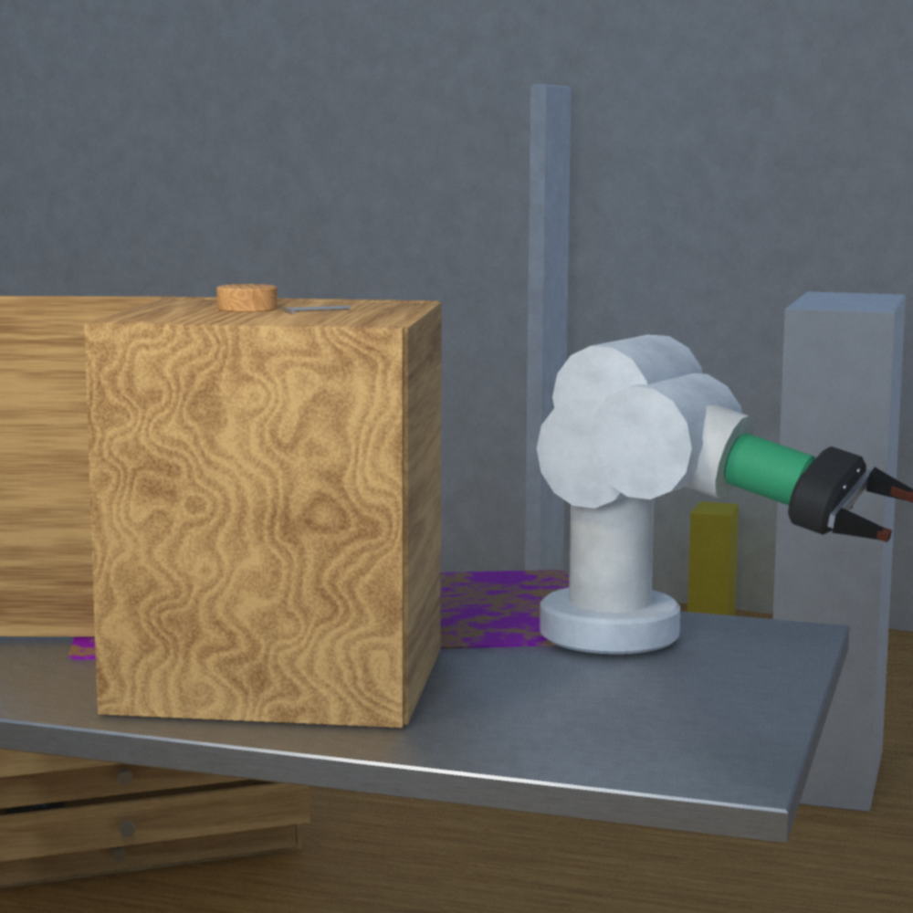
Work out which of the spot at column 276, row 237 and the hex key at pixel column 315, row 309 is closer to the camera.
=> The hex key at pixel column 315, row 309 is closest.
How much farther away does the spot at column 87, row 274 sit than the cylinder at pixel column 246, row 298?
=> Estimated 4.15 m.
please estimate depth for the spot at column 74, row 363
=> Close to 1.72 m.
Estimate the distance from the camera to the spot at column 214, row 341.
=> 1.47 m or so.
distance camera the spot at column 167, row 636
=> 1.53 m or so.
depth of the spot at column 258, row 344
=> 1.47 m, roughly.
Distance of the spot at column 624, row 559 from the lens?
=> About 1.74 m.
